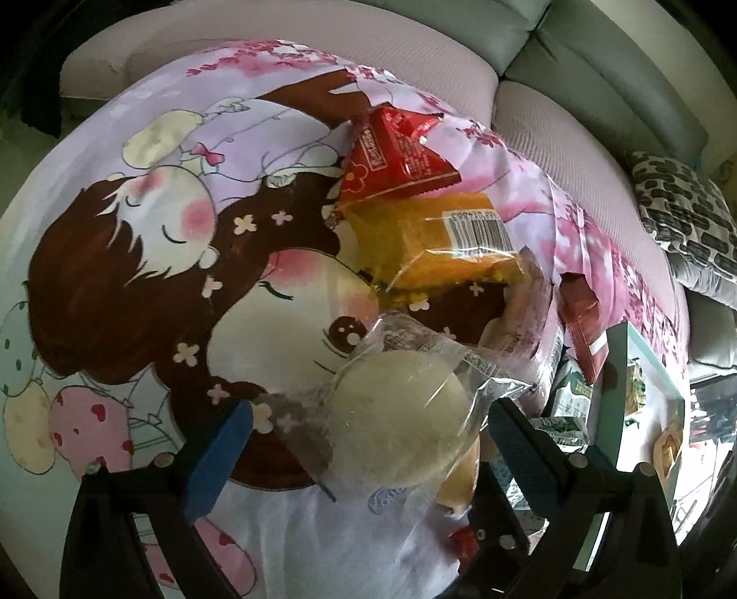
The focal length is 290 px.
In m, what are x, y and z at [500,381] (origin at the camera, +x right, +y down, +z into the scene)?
(0.056, 0.034, 0.108)

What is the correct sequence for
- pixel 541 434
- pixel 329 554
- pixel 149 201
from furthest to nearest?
pixel 149 201 > pixel 329 554 > pixel 541 434

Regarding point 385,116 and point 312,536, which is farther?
point 385,116

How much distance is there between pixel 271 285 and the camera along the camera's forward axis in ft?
0.451

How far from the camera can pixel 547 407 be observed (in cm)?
13.8

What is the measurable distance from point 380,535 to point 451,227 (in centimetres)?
15.3

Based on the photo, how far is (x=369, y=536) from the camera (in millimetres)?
105

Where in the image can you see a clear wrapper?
(397,418)

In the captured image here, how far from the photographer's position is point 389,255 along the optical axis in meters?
0.128

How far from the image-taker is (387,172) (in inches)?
5.80

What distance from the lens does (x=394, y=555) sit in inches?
4.05

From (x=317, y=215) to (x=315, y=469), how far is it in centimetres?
13.2

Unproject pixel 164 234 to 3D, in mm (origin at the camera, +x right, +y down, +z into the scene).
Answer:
(-111, -38, 126)

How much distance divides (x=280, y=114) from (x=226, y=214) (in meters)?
0.096

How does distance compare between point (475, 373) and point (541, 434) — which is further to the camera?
point (475, 373)

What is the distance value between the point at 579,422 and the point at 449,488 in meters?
0.092

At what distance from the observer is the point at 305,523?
0.100 meters

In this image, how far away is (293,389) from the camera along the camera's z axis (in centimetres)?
12.3

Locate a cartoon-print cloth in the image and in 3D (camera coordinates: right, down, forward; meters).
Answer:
(135, 277), at (-0.121, -0.014, 0.114)
